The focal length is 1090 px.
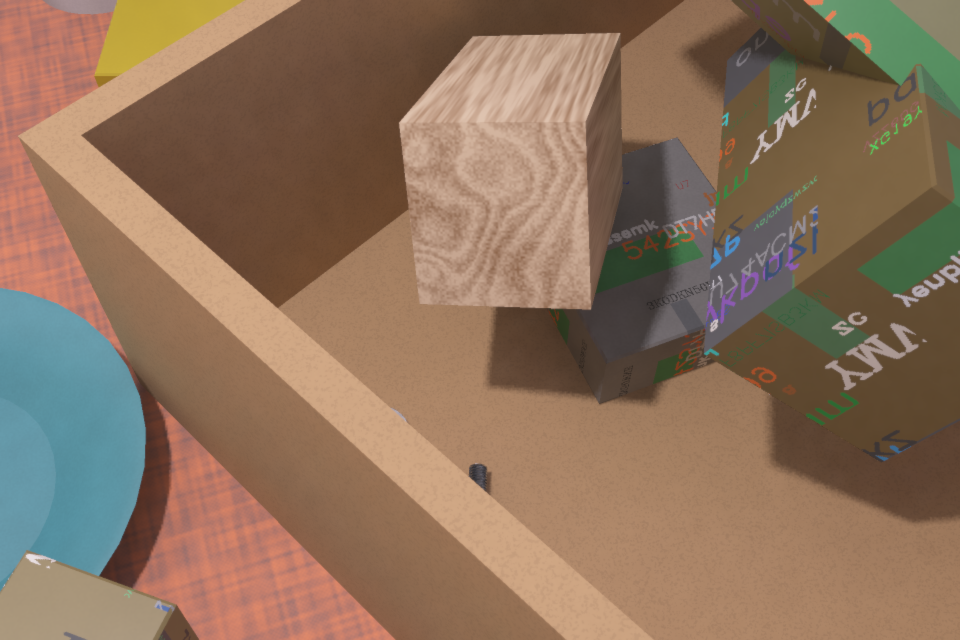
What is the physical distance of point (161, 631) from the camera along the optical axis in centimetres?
23.9

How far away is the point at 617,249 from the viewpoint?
369 mm

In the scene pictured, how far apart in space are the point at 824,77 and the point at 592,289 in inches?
3.41

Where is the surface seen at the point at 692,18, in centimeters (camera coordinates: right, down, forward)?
(9.3, -13.3, 47.7)

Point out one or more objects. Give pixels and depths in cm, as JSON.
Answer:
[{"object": "block", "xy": [516, 171], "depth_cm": 28.6}]

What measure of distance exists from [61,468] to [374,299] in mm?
119

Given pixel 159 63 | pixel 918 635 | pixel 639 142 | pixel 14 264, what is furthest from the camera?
pixel 639 142

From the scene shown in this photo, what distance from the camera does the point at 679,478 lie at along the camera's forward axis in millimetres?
349

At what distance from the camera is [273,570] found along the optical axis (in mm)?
335

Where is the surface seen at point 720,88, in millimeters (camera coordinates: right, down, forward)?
(100, -96, 452)

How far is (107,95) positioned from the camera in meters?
0.28

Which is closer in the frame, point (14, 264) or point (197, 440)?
point (197, 440)

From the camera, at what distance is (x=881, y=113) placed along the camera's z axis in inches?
10.35

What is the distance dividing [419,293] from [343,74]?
79 mm

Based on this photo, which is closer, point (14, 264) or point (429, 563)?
point (429, 563)

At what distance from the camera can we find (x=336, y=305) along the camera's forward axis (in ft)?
1.28

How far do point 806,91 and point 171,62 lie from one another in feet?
0.57

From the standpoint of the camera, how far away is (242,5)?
0.998 ft
